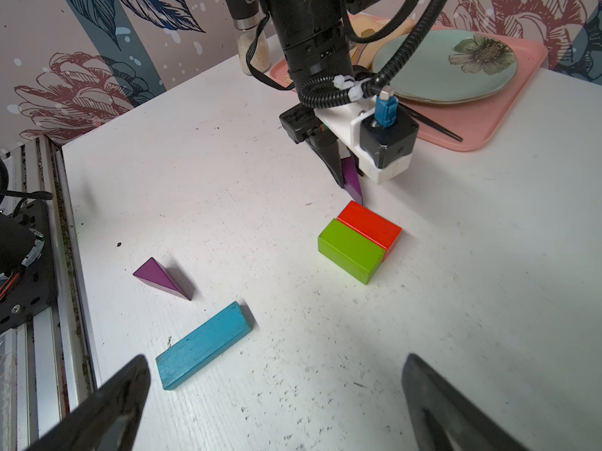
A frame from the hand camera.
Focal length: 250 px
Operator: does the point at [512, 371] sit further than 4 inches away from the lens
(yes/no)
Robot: Yes.
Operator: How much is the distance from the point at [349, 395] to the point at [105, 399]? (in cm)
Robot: 20.0 centimetres.
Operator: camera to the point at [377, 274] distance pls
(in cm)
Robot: 27.2 centimetres.
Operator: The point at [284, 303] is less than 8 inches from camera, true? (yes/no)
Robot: No.
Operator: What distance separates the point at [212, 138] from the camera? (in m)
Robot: 0.417 metres.
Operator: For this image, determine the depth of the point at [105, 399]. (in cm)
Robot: 6.7 centimetres.
